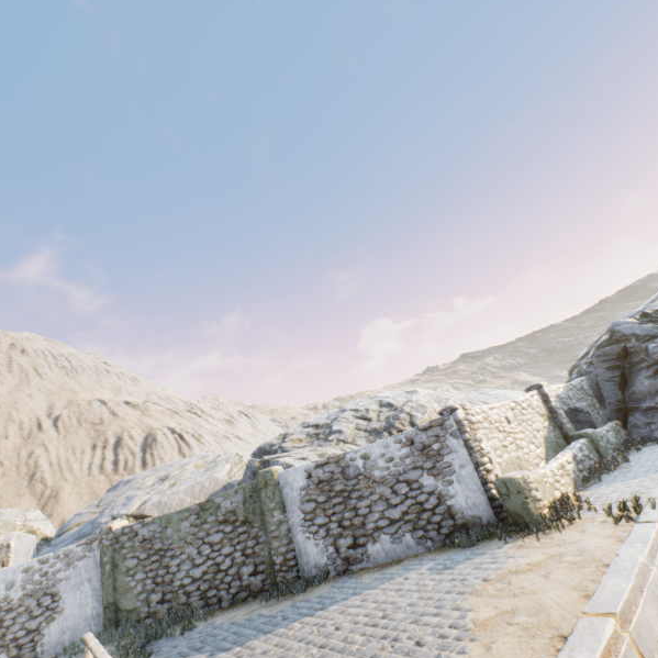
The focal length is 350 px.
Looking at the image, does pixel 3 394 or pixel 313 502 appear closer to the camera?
pixel 313 502

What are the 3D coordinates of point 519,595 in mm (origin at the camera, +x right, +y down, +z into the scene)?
(2946, 4154, 5402)

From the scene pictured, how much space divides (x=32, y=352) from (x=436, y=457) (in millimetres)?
80963

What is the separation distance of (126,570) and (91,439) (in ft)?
129

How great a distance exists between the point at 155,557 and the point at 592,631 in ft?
39.2

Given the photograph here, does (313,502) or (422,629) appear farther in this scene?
(313,502)

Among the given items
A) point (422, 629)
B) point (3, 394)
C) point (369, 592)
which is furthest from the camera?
point (3, 394)

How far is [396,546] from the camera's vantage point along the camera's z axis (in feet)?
30.5

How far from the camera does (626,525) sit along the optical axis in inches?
260

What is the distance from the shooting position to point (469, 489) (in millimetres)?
9144

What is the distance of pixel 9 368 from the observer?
58.0m

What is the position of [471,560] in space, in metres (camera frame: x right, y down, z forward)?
(3.04, 4.95, 7.42)

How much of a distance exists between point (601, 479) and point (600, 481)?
1.04 feet

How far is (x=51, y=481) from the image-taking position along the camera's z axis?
3466 centimetres

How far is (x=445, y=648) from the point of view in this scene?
4.70 metres

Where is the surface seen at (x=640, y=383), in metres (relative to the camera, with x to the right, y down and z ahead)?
(12.25, 2.21, 13.71)

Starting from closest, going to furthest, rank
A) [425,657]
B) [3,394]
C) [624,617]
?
[624,617] < [425,657] < [3,394]

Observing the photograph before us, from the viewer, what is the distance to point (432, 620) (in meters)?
5.55

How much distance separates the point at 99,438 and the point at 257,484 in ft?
140

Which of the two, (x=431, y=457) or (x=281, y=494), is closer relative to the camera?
(x=431, y=457)

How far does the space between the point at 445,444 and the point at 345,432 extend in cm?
904

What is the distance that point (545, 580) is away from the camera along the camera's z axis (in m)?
5.60

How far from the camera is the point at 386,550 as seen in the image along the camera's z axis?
933 cm
